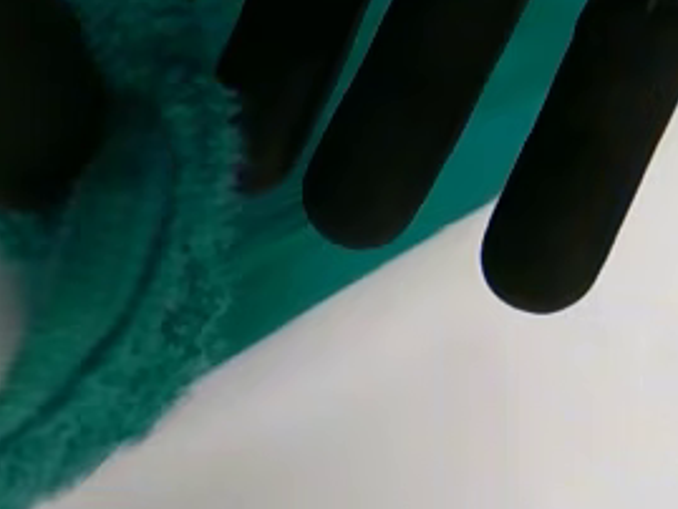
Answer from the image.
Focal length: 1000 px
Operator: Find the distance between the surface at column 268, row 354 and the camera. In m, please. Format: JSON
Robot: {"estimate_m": 0.222}
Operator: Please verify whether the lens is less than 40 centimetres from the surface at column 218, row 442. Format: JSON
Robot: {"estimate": true}
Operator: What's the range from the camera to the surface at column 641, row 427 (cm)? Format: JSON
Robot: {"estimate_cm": 28.8}
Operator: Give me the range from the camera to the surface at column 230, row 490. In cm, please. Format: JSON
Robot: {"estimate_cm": 21.7}
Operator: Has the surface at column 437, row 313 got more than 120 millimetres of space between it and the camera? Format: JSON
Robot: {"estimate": true}
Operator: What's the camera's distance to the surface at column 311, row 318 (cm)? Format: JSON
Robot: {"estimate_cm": 22.6}
